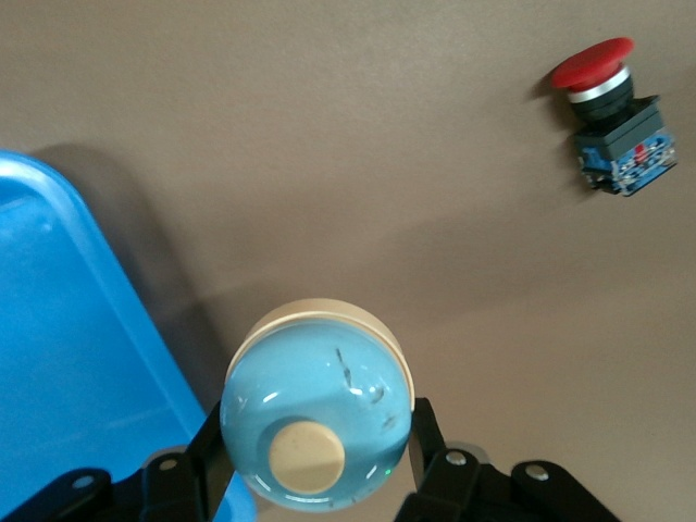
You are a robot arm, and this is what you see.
Compute the depth of the point at 54,202 in camera coordinates. (in centimeters) No need to be exact.
Answer:
About 19 cm.
Compute the depth of the bell @ 318,408 in camera coordinates. (in centimeters) No need to be exact.
Answer:
About 11 cm.
Compute the depth of the point at 24,331 in camera coordinates. (in centimeters) No need to be exact.
Answer:
About 23 cm.
